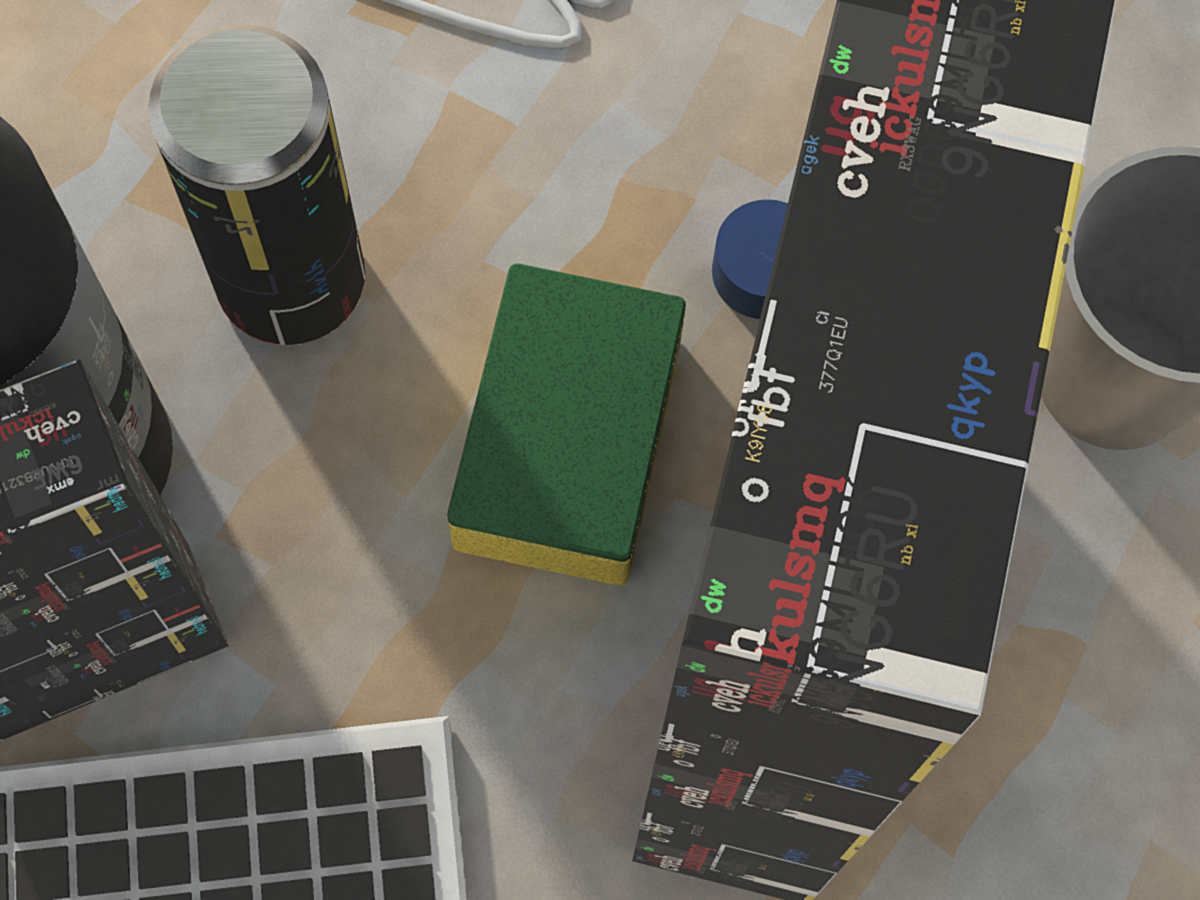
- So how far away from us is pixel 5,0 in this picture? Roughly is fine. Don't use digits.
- seventy-eight centimetres
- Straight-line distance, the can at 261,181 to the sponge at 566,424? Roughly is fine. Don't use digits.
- fourteen centimetres
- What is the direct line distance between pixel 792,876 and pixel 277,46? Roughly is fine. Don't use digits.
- twenty-nine centimetres
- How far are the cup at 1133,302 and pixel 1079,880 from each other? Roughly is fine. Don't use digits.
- twenty centimetres
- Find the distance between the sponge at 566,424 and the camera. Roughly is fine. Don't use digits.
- sixty-nine centimetres
